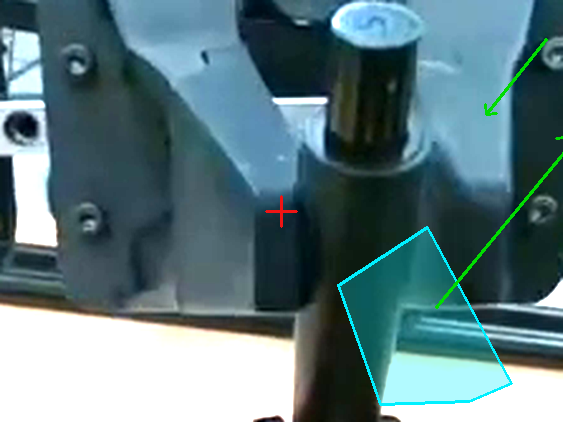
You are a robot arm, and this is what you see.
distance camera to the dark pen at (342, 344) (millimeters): 84
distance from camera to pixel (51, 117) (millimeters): 129
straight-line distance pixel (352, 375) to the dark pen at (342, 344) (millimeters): 4
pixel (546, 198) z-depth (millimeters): 138
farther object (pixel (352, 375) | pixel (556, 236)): pixel (556, 236)
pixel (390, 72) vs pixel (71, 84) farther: pixel (71, 84)
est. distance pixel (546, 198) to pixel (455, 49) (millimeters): 33
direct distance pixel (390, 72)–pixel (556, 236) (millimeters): 80
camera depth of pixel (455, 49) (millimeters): 121
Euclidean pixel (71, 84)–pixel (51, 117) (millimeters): 6
